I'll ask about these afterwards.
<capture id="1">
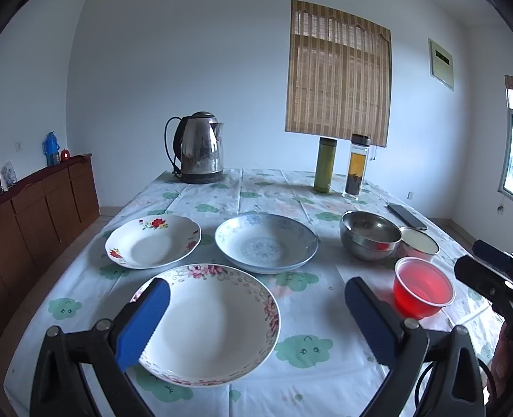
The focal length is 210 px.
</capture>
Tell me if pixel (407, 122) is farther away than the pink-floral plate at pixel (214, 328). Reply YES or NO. YES.
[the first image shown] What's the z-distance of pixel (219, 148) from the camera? ~72.2 cm.
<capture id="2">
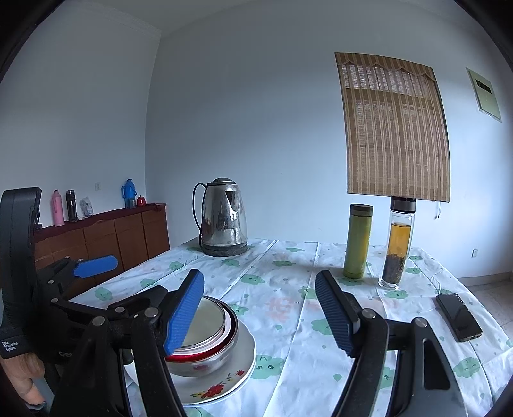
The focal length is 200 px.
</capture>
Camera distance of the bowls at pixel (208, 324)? ~19.4 cm.
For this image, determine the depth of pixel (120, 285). ~39.3 cm.
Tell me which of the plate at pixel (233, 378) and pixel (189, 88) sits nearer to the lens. The plate at pixel (233, 378).
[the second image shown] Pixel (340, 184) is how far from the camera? ~164.3 cm.
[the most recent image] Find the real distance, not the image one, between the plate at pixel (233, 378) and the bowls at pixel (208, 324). ~7.0 cm.
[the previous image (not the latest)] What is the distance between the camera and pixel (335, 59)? ~162.3 cm.
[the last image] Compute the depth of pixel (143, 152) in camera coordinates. ~235.8 cm.
